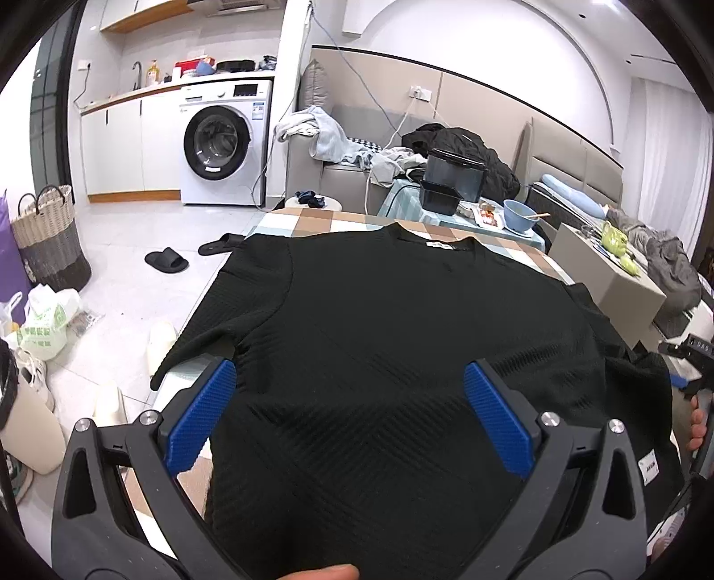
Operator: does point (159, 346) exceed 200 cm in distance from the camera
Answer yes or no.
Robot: No
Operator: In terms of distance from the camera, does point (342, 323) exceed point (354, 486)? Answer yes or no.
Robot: Yes
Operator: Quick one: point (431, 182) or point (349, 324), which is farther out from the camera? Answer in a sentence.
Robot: Point (431, 182) is deeper.
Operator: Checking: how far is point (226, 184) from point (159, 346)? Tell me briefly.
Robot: Roughly 144.7 cm in a straight line.
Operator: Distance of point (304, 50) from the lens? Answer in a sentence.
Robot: I'd estimate 140.1 cm.
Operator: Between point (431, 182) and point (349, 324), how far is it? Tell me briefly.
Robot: Around 111.8 cm, point to point.
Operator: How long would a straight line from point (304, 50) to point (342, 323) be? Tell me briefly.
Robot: roughly 200.5 cm
